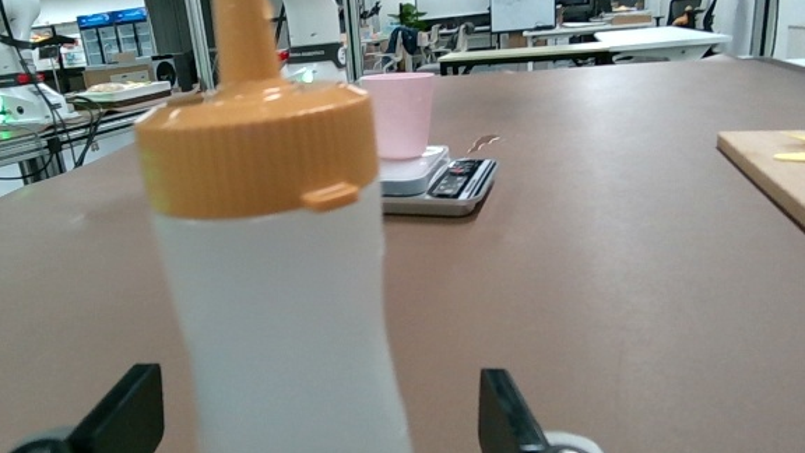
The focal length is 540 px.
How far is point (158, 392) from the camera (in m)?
0.149
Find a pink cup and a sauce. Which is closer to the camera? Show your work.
Pink cup: at (399, 116), depth ≈ 53.7 cm
Sauce: at (281, 305), depth ≈ 10.6 cm
Depths: 10.6 < 53.7
Closer: sauce
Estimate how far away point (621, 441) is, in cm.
21.8
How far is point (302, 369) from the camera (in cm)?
11.0
